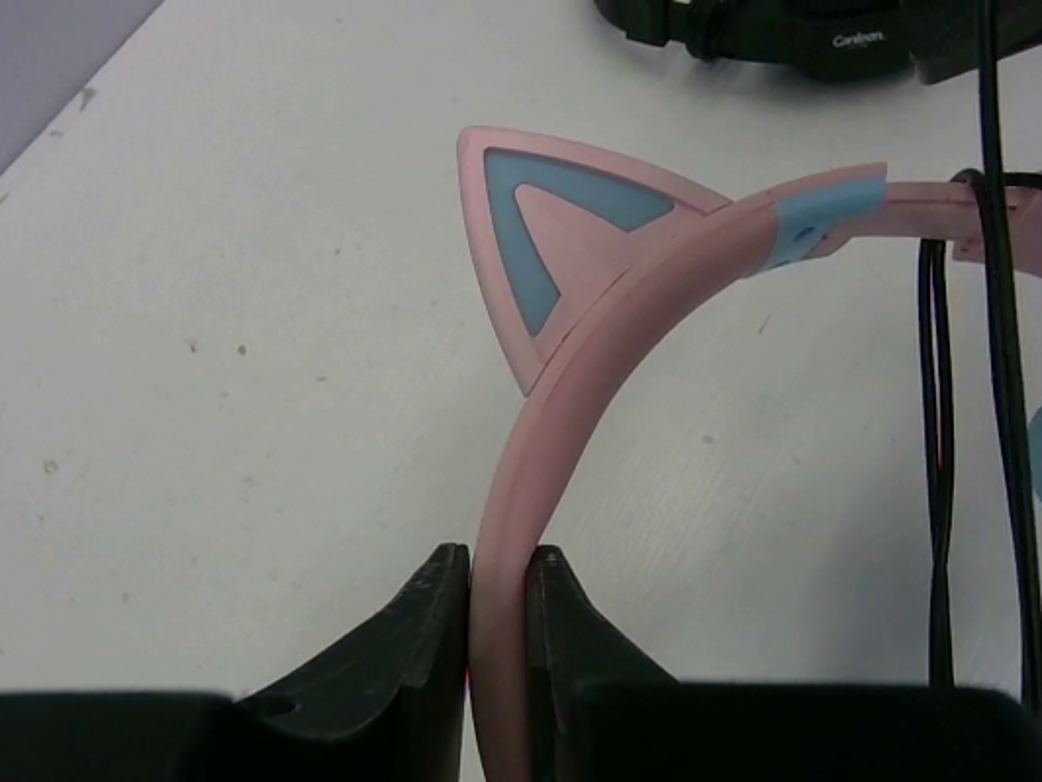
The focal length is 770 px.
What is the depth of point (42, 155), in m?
0.438
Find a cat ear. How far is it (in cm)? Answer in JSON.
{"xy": [559, 214], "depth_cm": 13.8}
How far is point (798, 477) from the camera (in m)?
0.324
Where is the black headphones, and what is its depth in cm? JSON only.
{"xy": [839, 40], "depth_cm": 34.9}
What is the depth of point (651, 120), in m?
0.395
